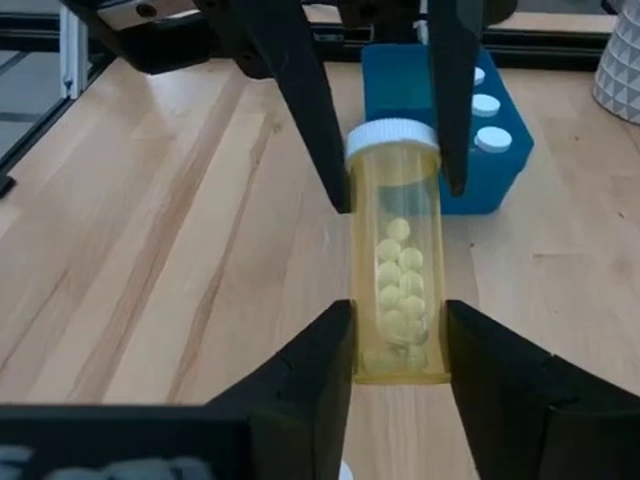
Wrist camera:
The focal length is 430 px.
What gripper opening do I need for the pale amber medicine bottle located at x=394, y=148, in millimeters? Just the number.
22
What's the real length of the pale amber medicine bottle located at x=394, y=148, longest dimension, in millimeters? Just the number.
65
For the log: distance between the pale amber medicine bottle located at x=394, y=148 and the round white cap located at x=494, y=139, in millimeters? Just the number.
243
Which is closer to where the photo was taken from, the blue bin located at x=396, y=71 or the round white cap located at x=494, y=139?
round white cap
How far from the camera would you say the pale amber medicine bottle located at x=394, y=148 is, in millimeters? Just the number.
110
